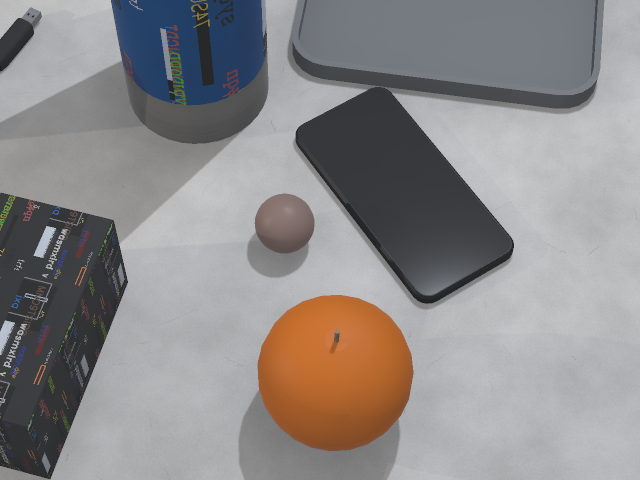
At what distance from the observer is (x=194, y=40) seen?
2.487ft

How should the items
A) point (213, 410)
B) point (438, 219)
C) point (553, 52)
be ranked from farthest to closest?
point (553, 52) > point (438, 219) > point (213, 410)

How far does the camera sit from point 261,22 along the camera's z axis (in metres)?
0.79

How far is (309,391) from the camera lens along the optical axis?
688 millimetres

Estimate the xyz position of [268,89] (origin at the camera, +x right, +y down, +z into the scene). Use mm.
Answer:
(-32, -94, 865)

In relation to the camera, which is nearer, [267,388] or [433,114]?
[267,388]

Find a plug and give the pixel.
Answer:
[17,36]

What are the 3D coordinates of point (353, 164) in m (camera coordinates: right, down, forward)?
(0.020, -0.045, 0.827)

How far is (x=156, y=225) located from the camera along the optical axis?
81.4cm

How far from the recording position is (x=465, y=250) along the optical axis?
79.8cm

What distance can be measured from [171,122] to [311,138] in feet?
0.28

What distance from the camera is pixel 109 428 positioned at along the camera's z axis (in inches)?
29.47

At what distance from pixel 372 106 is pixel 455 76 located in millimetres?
60

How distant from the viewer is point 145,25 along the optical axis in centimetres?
75.4

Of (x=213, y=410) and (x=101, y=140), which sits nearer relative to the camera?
(x=213, y=410)

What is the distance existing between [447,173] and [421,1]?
0.14 metres

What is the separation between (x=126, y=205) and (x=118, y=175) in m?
0.02

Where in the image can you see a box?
(51, 323)

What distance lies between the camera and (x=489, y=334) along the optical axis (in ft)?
2.56
